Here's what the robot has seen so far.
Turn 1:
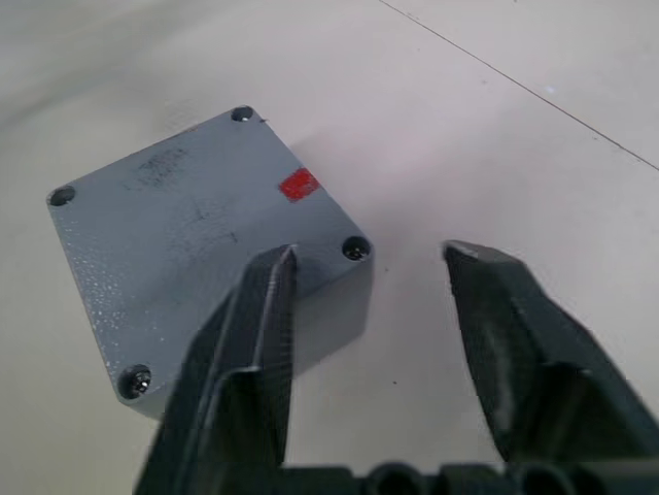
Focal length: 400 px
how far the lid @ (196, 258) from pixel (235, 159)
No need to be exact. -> 4 centimeters.
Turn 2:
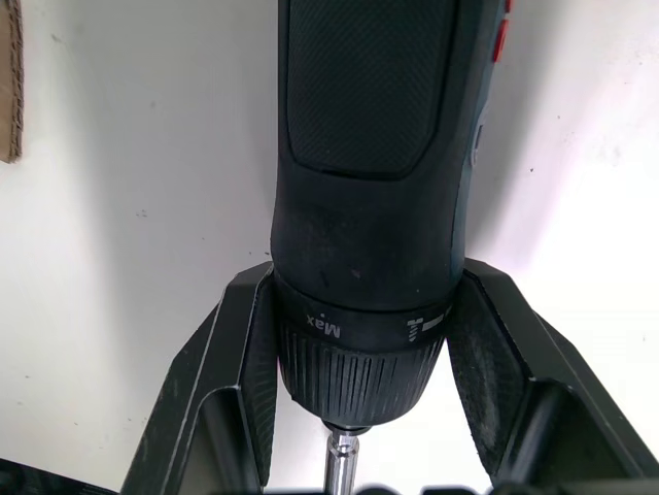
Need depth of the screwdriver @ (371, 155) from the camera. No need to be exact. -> 6 centimeters.
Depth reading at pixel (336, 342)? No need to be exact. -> 8 centimeters.
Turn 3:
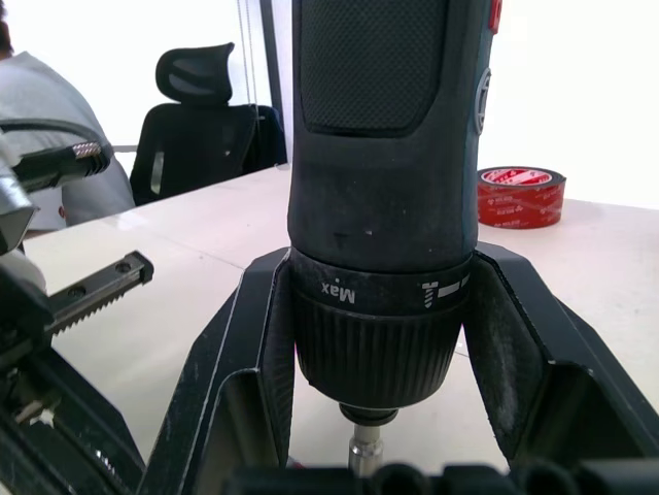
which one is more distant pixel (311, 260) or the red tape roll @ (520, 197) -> The red tape roll @ (520, 197).
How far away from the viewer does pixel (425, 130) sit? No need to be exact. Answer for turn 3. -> 7 centimeters.
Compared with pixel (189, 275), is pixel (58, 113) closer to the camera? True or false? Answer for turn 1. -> False.
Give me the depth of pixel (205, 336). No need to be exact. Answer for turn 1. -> 7 centimeters.
